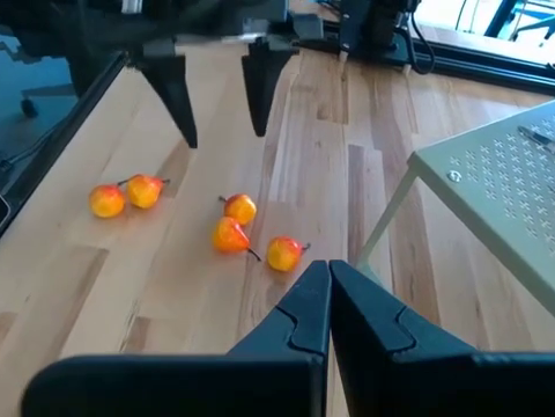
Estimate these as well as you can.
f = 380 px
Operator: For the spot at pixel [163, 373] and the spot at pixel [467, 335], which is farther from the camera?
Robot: The spot at pixel [467, 335].
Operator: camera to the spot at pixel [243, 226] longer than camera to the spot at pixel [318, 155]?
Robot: No
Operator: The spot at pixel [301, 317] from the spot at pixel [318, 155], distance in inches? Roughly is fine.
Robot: Approximately 16 inches.
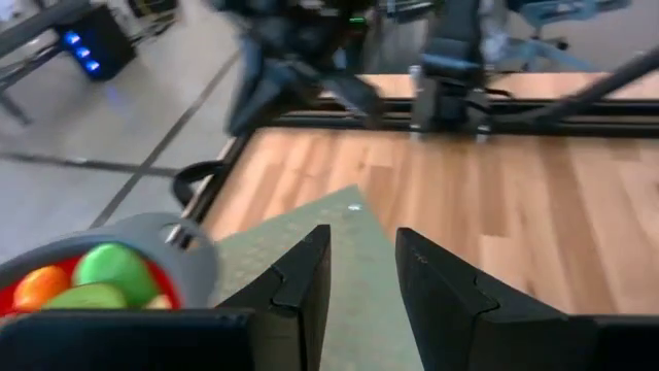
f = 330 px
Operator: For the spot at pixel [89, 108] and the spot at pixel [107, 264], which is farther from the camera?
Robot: The spot at pixel [89, 108].
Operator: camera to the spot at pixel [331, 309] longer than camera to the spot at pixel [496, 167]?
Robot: No
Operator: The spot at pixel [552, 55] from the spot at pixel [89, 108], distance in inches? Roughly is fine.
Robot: Approximately 133 inches.
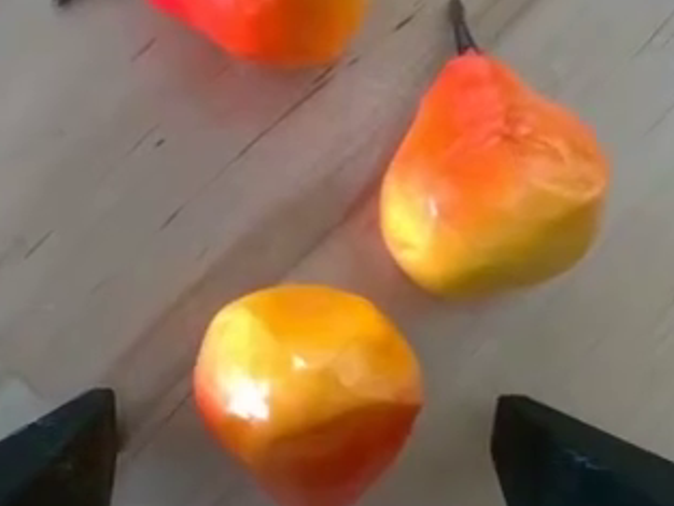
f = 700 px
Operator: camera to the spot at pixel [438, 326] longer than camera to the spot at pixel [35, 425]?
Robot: Yes
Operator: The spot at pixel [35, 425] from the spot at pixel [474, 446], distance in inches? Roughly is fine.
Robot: Approximately 3 inches.
